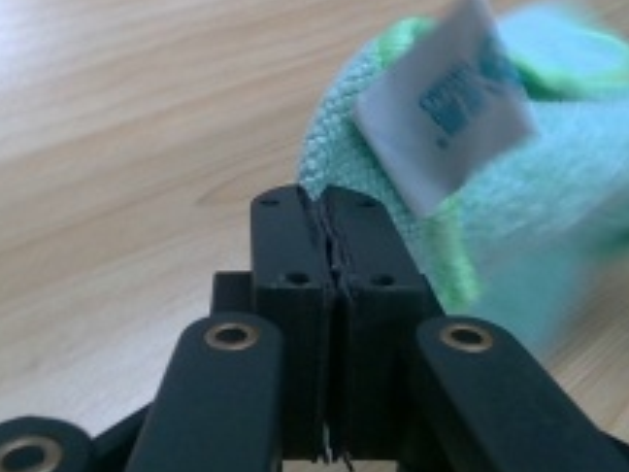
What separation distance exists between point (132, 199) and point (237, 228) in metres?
0.040

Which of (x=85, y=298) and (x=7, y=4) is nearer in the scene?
(x=85, y=298)

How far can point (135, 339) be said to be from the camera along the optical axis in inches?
7.77

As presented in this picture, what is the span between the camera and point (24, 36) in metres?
0.259

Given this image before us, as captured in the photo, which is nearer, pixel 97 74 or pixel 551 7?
pixel 97 74

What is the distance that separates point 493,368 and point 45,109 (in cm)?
22.1

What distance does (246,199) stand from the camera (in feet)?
0.810

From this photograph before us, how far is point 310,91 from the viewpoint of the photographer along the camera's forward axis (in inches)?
11.71

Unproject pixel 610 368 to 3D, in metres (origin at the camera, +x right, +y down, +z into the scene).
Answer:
(0.117, 0.053, 0.259)

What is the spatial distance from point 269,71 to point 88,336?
6.24 inches

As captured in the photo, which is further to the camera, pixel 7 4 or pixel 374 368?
pixel 7 4

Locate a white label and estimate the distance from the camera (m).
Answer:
(446,97), 0.107 m

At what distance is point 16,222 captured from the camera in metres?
0.207

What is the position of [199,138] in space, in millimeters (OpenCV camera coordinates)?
(-47, -40, 257)

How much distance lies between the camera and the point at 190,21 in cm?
29.9

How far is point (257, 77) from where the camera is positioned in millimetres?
292

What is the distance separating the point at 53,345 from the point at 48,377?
11mm

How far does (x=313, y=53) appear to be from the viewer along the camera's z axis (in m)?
0.316
